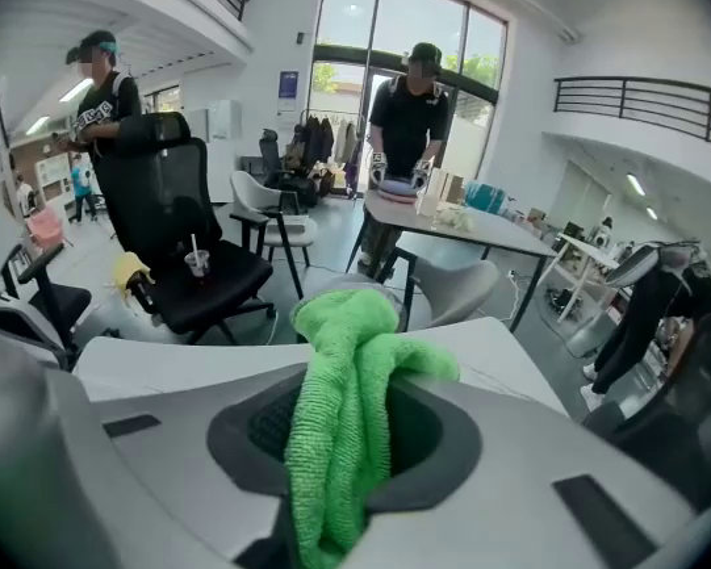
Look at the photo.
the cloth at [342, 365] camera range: 0.082 meters
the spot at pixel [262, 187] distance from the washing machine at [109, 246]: washing machine not visible
